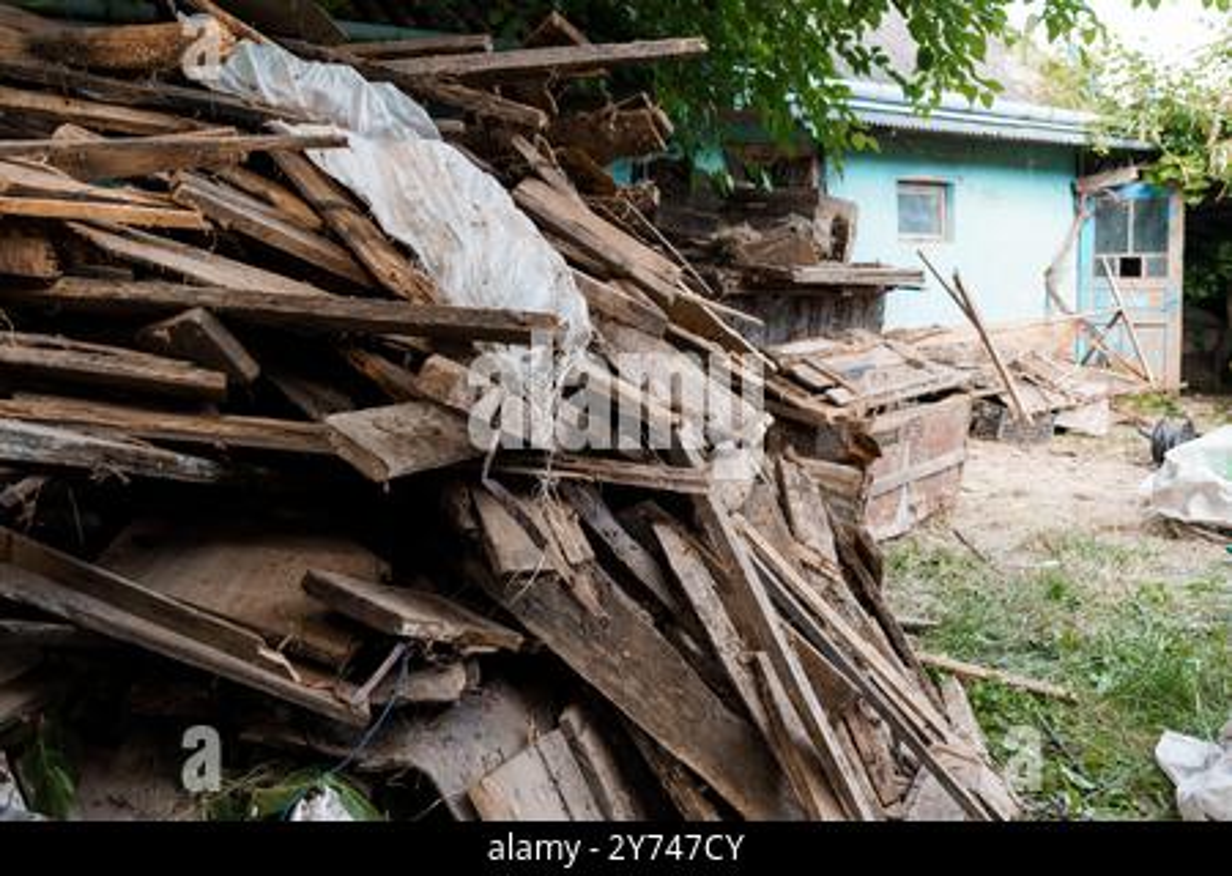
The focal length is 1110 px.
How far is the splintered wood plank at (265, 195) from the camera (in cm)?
385.7
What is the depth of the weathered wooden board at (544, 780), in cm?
311.5
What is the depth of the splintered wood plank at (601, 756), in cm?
328.3
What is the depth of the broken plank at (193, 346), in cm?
309.0
